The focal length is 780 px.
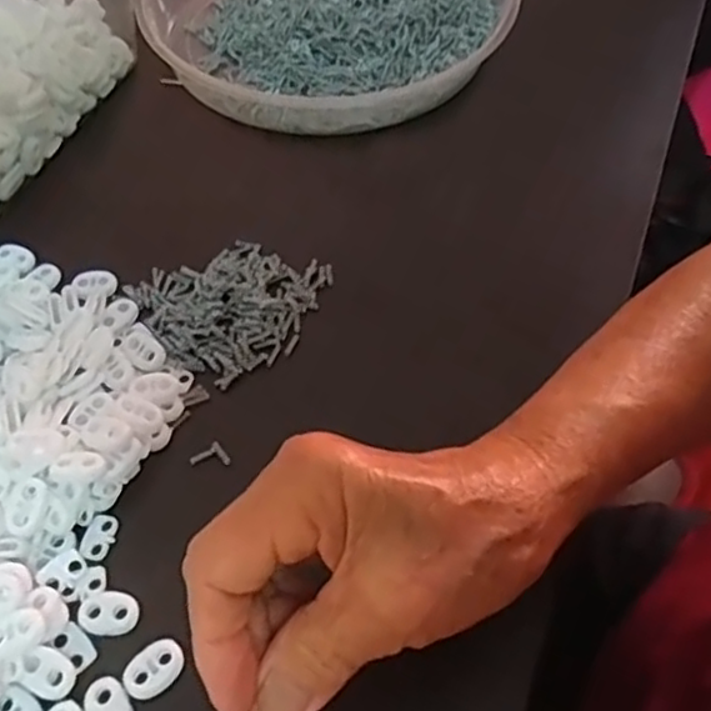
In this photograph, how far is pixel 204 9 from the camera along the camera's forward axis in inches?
20.57

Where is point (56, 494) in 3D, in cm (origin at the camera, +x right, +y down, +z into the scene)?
(-11.8, 5.5, 30.0)

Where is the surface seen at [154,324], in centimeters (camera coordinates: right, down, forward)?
(-9.7, -1.5, 36.7)

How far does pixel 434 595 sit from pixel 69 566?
0.16m

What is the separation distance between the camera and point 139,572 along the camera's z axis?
30.1 cm

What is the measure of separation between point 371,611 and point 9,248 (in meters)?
0.29

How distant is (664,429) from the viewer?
269 mm

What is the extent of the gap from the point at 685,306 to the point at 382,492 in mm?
153

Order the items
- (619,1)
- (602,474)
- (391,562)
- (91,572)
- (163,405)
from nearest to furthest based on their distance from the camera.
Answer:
(391,562)
(602,474)
(91,572)
(163,405)
(619,1)

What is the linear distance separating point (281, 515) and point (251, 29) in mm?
380

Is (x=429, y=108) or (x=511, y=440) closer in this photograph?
(x=511, y=440)

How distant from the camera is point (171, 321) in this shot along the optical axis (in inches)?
14.34

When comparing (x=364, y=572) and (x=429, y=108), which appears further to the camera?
(x=429, y=108)

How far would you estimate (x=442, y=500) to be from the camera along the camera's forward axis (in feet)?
0.72

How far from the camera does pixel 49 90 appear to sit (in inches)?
16.72

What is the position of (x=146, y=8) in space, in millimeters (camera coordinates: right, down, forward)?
(-125, -207, 447)

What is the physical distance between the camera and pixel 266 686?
22.9 centimetres

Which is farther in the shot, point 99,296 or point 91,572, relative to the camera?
point 99,296

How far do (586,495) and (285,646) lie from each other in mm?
102

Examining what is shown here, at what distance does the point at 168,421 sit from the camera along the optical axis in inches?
13.20

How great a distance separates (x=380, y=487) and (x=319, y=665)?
0.06 m

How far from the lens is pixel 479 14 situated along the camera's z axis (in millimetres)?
488

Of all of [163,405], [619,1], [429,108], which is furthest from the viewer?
[619,1]
